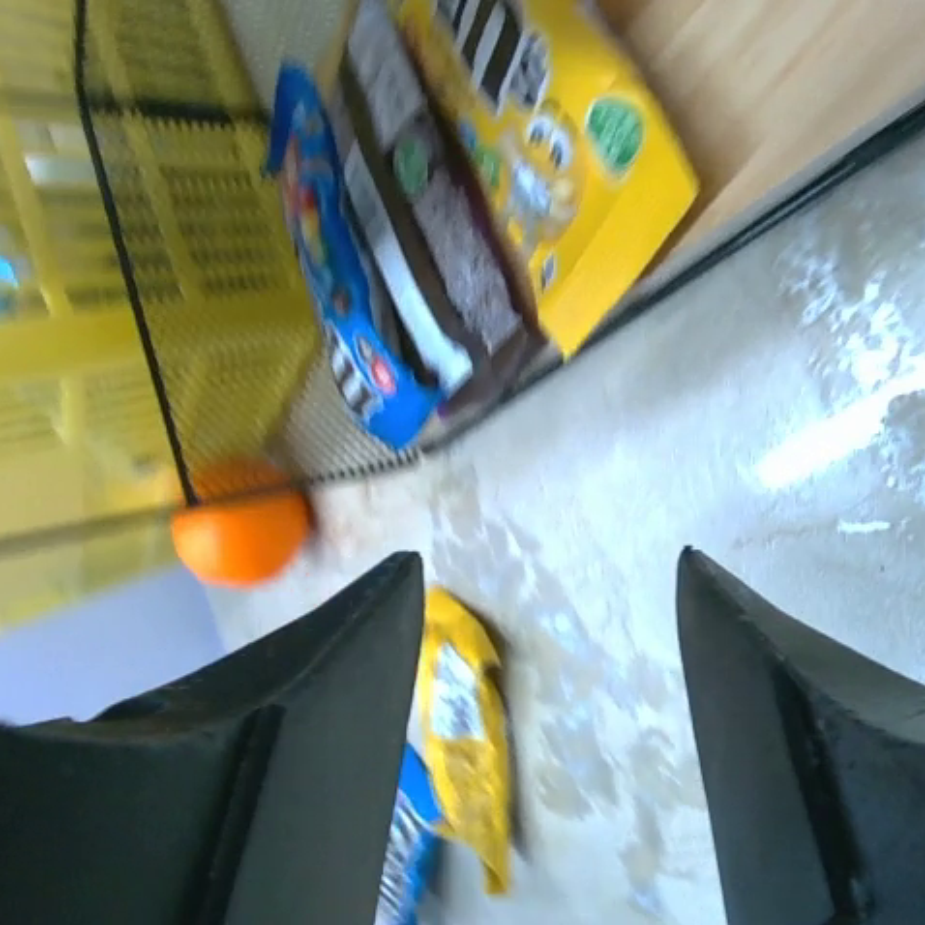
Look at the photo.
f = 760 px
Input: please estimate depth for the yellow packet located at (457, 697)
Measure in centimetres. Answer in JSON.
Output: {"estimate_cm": 30.4}
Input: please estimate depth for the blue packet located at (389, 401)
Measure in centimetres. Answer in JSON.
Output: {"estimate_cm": 27.5}
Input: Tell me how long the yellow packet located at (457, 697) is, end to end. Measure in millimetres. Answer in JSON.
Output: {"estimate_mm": 112}
